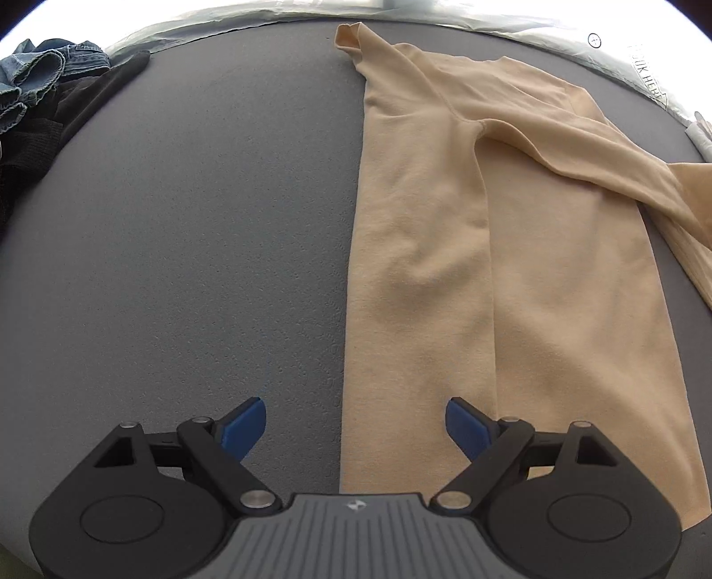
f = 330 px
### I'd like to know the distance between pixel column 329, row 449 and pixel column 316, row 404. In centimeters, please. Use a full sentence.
Pixel column 316, row 404 lies at a distance from pixel column 329, row 449 of about 2.6 centimeters.

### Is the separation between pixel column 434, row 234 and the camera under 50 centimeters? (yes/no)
Yes

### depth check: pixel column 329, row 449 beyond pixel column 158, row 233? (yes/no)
No

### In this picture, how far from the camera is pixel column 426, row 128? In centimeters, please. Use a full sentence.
The range from the camera to pixel column 426, row 128 is 21.3 centimeters.

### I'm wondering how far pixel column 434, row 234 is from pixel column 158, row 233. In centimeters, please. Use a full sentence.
The vector from pixel column 158, row 233 to pixel column 434, row 234 has a length of 20.0 centimeters.

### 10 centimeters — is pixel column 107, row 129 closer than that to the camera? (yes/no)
No

